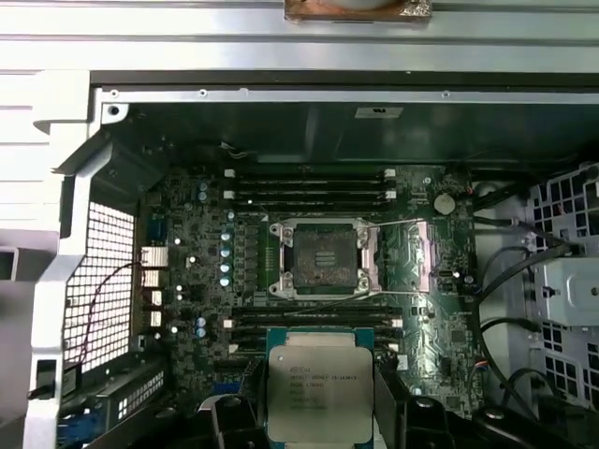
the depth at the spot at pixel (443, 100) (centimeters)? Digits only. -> 21.0
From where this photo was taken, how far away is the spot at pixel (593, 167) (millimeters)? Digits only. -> 288
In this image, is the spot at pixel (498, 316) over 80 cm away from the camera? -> no
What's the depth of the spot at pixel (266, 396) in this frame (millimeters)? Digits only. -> 151
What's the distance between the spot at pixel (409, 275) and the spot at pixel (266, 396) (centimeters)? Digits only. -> 23.0
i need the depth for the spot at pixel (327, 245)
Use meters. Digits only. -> 0.348
